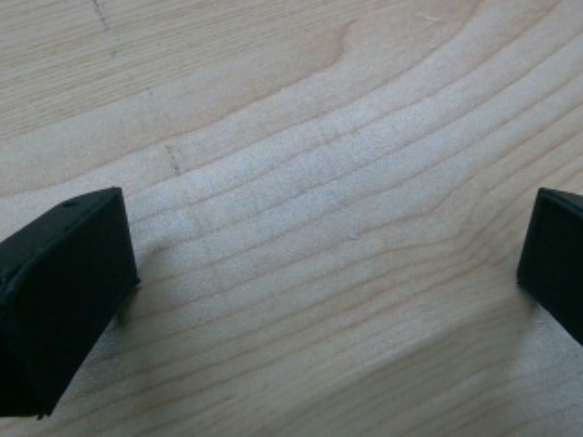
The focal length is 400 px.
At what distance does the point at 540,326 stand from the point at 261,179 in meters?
0.10

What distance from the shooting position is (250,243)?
12.1 centimetres

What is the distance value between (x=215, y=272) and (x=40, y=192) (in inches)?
2.35

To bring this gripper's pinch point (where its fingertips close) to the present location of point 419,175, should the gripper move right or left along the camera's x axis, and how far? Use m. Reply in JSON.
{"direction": "right", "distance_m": 0.029}

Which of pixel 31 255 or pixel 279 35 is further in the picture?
pixel 279 35

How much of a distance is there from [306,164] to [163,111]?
5.0cm

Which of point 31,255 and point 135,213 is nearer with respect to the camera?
point 31,255

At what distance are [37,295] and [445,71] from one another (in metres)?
0.14

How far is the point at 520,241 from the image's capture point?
123 millimetres

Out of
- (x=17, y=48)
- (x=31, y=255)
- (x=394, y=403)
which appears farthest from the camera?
(x=17, y=48)

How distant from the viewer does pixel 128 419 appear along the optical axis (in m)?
0.11

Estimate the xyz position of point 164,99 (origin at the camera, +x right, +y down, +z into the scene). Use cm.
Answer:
(-4.2, -3.9, 13.2)

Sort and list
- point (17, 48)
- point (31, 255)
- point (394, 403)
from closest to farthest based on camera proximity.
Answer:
point (31, 255) → point (394, 403) → point (17, 48)

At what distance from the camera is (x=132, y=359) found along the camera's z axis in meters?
0.11

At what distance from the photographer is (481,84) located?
5.32 inches

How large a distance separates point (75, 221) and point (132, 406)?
2.51 inches

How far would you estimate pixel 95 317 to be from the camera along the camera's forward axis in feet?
0.25

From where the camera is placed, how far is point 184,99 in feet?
0.43

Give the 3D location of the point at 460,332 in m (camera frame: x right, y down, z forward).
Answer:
(0.050, 0.034, 0.115)

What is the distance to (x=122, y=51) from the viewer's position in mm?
136

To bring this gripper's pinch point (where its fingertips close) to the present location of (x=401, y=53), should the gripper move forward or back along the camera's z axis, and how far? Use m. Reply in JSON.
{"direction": "forward", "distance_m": 0.026}

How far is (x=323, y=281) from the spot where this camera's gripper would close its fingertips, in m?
0.02

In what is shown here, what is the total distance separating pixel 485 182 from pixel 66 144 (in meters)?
0.14

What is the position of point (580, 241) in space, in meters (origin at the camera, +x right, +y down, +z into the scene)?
(0.058, 0.005, 0.077)

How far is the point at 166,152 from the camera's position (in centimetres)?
12.7

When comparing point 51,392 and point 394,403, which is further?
point 394,403

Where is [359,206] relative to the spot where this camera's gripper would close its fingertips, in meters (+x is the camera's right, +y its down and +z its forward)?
(0.008, -0.006, 0.013)
